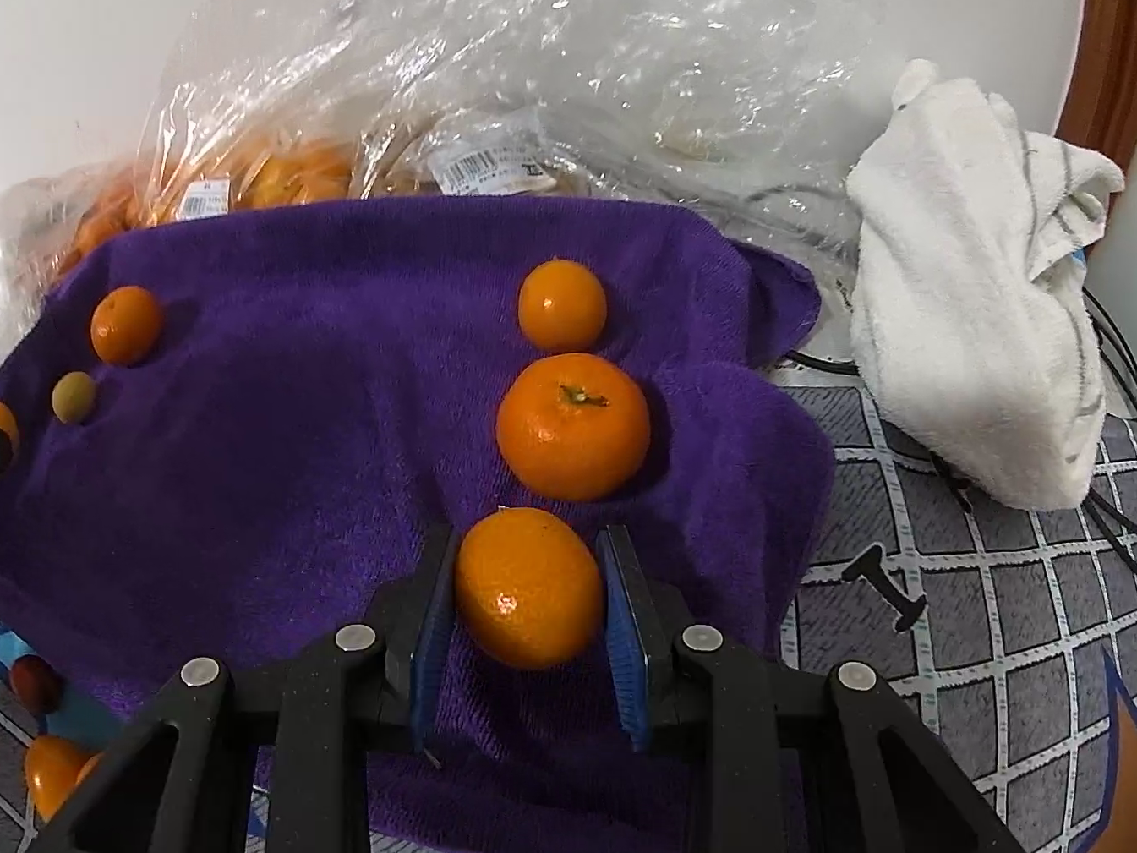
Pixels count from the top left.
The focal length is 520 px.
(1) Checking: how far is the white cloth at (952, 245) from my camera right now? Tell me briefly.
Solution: The depth of the white cloth at (952, 245) is 12.8 centimeters.
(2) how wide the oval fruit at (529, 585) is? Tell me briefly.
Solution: The real-world width of the oval fruit at (529, 585) is close to 2.9 centimeters.
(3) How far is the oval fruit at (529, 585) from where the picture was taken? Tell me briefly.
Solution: The z-distance from the camera to the oval fruit at (529, 585) is 9.7 centimeters.
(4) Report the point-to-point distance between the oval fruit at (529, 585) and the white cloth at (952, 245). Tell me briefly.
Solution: Between the oval fruit at (529, 585) and the white cloth at (952, 245), the distance is 17.4 centimeters.
